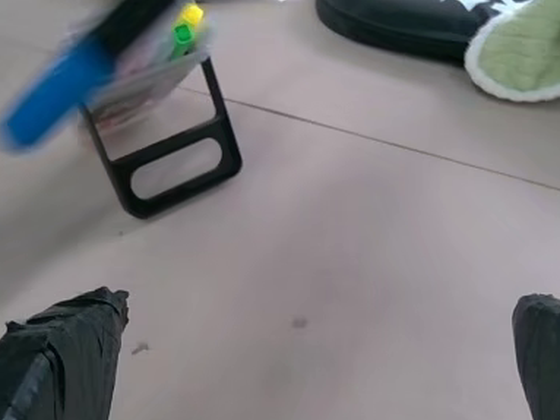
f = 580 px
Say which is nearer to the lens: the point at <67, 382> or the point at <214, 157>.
point at <67, 382>

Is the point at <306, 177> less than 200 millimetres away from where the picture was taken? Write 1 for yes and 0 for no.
0

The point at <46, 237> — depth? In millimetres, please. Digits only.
300

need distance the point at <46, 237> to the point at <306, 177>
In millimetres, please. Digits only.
148

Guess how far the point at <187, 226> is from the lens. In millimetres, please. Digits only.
308

